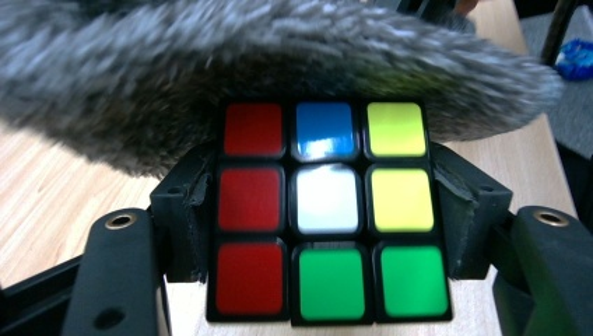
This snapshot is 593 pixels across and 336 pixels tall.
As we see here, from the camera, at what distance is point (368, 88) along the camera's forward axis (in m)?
0.094

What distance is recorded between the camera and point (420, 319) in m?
0.071

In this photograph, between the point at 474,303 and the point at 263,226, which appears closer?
the point at 263,226

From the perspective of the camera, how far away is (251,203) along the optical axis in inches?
3.06

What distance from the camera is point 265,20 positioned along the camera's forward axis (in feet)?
0.247

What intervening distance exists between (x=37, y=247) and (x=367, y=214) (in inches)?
11.09

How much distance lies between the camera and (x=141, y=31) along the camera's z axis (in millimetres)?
72

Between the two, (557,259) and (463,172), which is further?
(463,172)

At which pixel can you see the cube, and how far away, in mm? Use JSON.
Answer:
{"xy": [326, 210], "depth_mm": 77}

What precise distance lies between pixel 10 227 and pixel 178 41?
0.292 metres

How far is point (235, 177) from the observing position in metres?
0.080

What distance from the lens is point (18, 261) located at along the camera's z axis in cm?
23.5

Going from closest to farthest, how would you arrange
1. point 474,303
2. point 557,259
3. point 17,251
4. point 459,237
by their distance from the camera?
point 557,259 → point 459,237 → point 474,303 → point 17,251

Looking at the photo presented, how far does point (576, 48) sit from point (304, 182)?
1.517m

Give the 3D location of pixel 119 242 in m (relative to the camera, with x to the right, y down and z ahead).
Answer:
(-0.037, 0.015, 0.062)

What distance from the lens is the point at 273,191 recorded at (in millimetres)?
79

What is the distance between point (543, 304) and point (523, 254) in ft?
0.038

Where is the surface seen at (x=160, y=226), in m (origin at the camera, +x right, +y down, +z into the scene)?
(-0.033, 0.014, 0.072)
